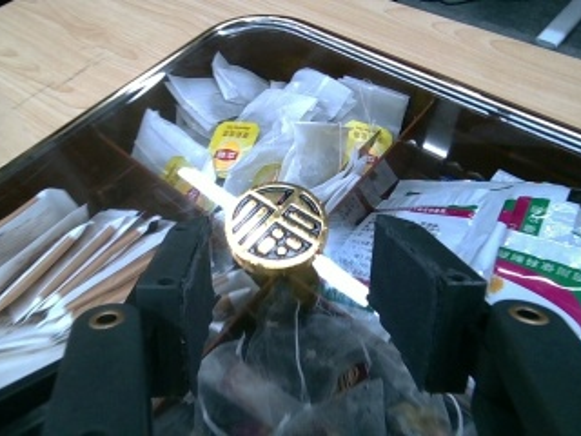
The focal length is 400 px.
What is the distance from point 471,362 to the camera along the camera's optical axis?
7.7 centimetres

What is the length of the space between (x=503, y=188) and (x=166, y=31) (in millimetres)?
297

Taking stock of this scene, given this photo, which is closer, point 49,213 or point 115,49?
point 49,213

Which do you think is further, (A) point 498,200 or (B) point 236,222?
(A) point 498,200

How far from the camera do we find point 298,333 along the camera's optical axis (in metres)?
0.135

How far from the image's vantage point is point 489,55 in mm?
309

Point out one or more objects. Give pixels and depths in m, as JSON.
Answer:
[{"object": "round brass-coloured knob", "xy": [276, 227], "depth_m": 0.141}]

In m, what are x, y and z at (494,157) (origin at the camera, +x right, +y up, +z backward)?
(0.101, 0.030, -0.205)

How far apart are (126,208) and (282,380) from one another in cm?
12.6

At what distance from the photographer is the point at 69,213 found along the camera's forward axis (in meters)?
0.177

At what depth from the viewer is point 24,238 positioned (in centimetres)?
16.8

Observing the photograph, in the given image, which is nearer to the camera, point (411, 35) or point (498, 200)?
point (498, 200)

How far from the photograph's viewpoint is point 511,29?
4.714ft

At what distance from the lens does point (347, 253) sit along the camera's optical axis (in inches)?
7.42

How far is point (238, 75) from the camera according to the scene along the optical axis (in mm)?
233

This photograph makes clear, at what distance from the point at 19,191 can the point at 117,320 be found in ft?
0.485

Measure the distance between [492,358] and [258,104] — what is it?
0.574 ft

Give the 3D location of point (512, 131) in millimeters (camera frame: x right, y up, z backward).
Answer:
(103, 40, -191)
